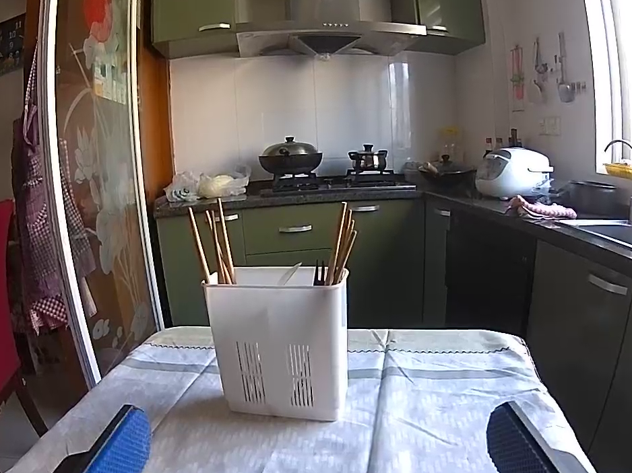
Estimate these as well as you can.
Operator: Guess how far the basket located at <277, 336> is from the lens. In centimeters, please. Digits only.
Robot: 40.9
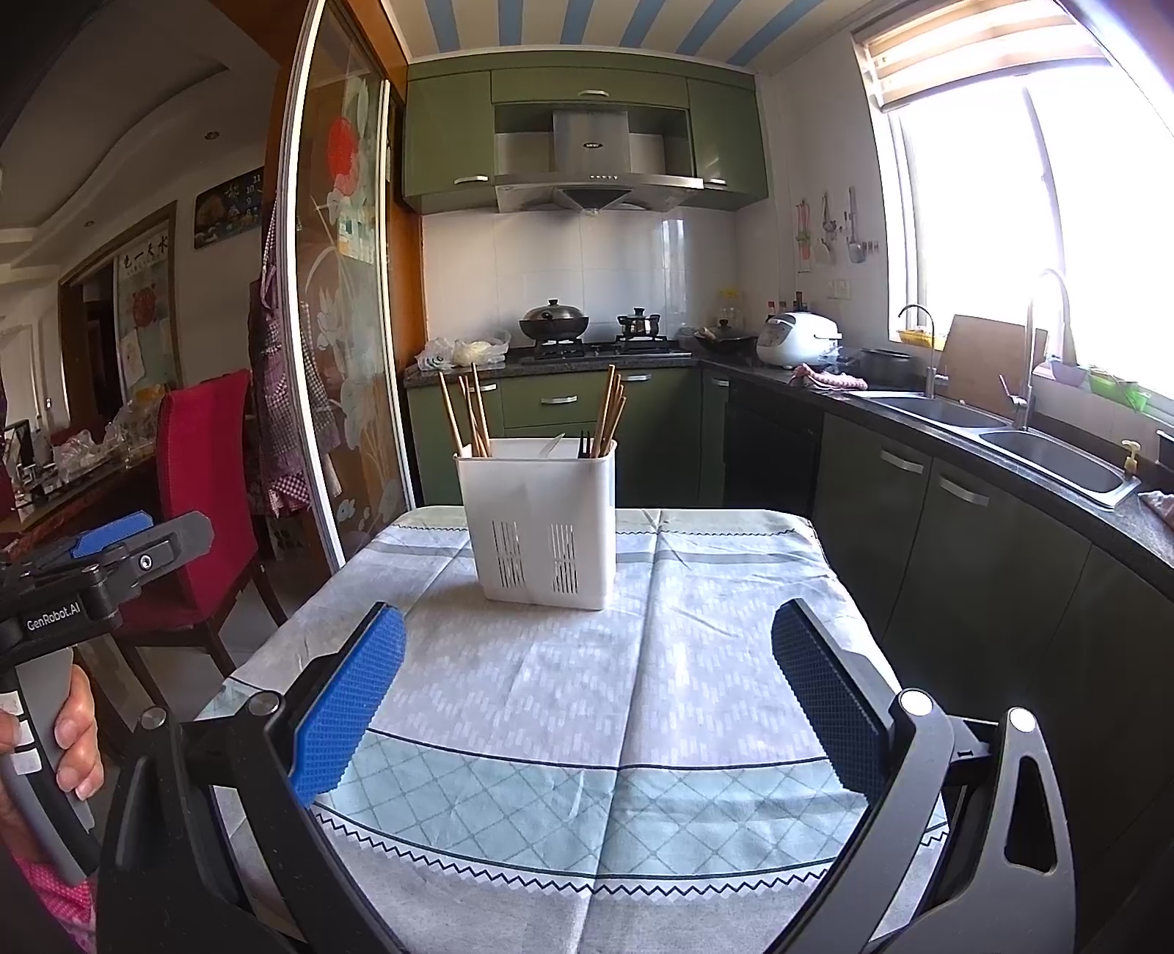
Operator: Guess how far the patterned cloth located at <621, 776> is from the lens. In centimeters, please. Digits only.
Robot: 25.2
